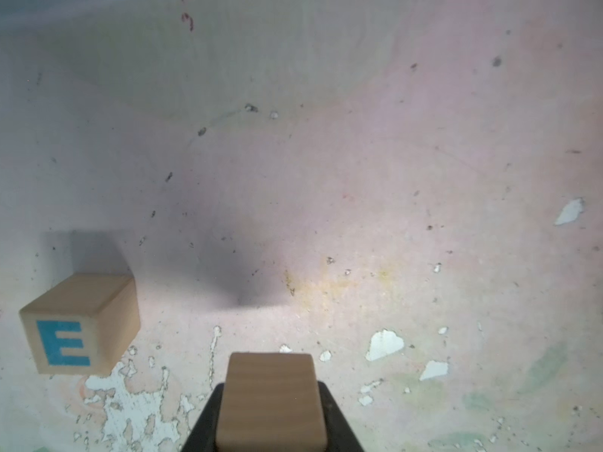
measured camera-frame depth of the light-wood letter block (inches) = 2.9
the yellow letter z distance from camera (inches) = can't see any yellow letter
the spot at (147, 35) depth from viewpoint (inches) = 3.3
